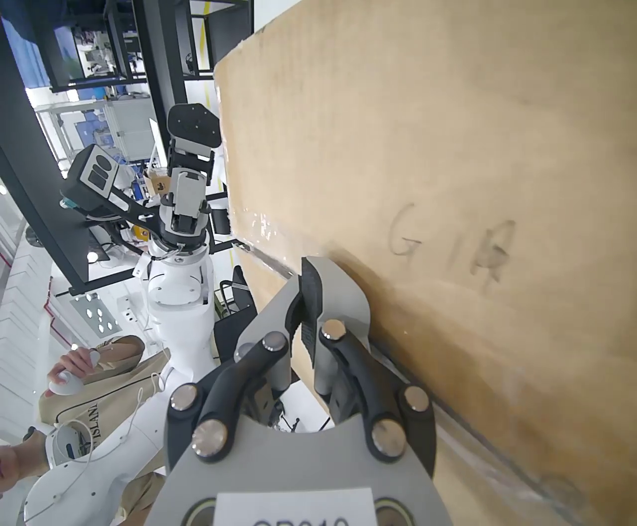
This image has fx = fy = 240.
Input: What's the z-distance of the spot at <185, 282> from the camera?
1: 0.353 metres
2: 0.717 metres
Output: 1
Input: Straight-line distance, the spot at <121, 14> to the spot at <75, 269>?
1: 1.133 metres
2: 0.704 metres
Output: 1
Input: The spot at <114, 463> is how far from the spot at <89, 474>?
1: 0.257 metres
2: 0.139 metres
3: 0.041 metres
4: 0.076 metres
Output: 3
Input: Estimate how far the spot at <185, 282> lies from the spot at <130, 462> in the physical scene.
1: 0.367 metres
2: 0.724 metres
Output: 1
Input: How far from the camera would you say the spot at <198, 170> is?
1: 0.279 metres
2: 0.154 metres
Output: 1
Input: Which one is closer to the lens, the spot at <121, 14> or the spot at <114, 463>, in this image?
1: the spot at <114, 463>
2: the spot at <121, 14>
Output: 1
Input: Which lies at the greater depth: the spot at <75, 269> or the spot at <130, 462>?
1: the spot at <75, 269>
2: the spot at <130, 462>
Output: 1
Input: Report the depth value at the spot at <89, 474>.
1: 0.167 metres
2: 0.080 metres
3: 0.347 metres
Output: 3
